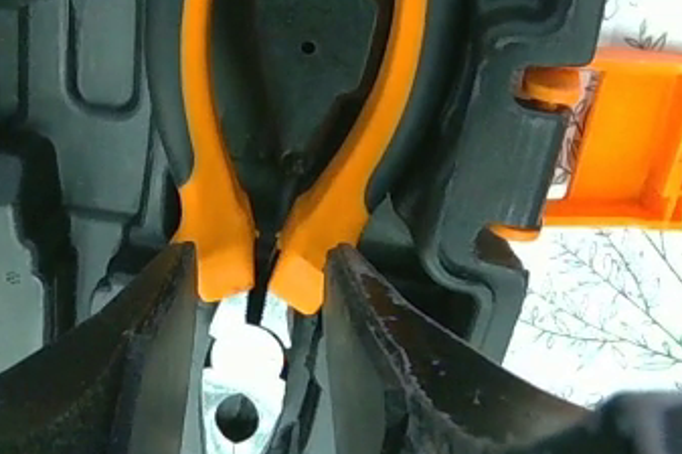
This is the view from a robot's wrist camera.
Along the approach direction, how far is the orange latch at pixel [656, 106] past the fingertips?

3.1 cm

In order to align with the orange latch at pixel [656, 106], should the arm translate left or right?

Right

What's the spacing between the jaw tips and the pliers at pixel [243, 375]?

3.2 cm

